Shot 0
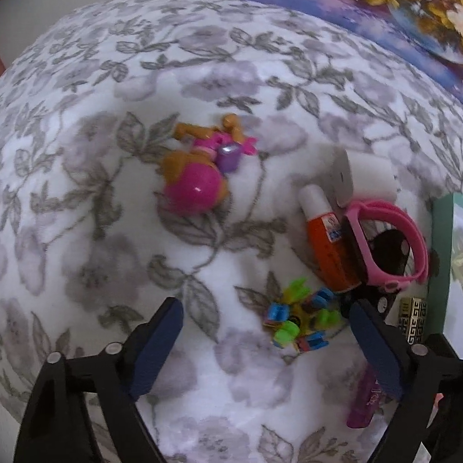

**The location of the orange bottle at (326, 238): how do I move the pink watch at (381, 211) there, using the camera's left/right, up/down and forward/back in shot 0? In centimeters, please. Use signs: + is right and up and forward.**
(-3.6, -1.8, 0.9)

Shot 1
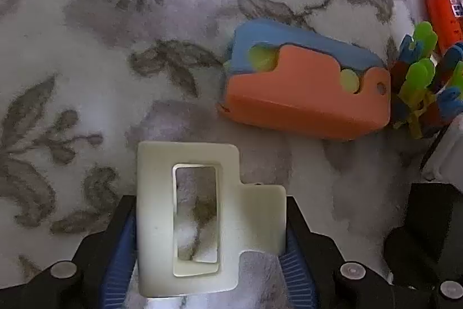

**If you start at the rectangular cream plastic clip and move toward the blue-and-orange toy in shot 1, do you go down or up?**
up

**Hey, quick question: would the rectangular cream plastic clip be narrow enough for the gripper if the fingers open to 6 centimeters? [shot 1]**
yes

